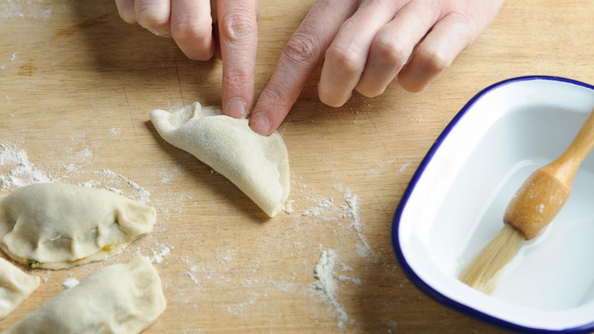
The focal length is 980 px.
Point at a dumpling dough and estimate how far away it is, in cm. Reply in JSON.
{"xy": [64, 223], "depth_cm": 47.3}
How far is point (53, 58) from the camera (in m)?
0.55
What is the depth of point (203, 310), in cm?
45.3
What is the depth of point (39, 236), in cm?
47.2
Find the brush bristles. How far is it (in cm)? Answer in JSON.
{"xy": [492, 260], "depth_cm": 44.9}
